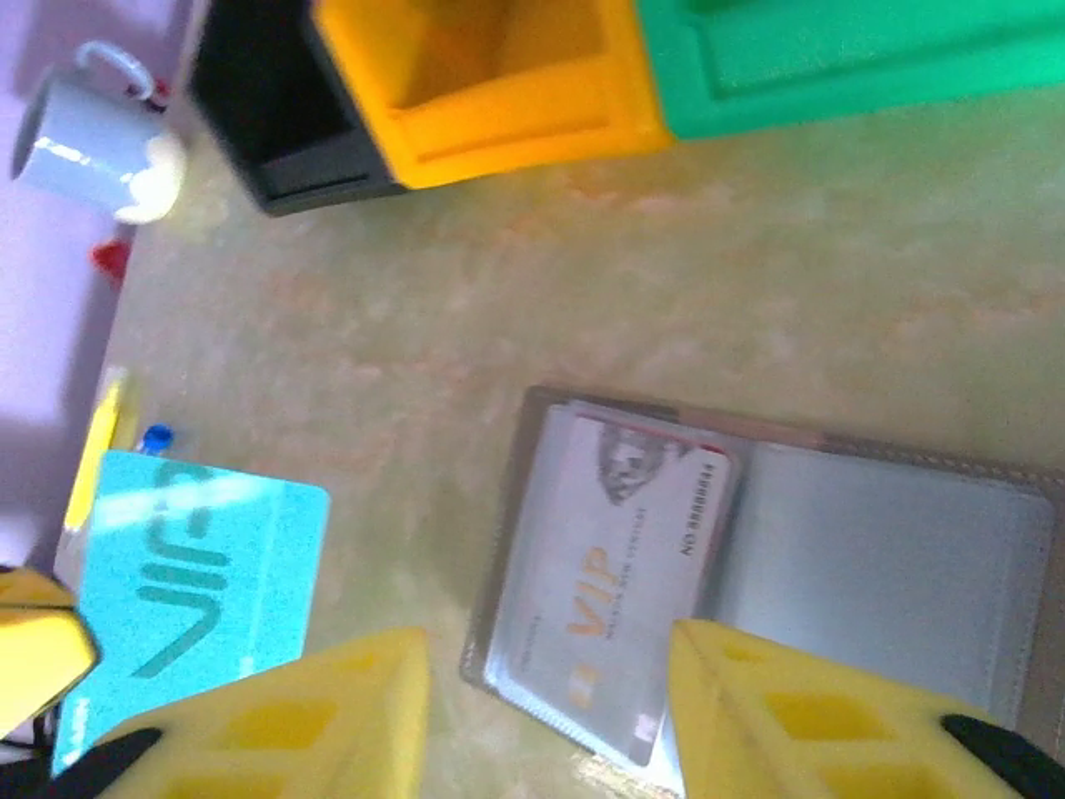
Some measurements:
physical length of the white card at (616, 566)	9.5cm
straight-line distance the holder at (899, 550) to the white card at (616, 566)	7.3cm
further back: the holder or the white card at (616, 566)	the white card
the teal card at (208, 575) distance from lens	15.8cm
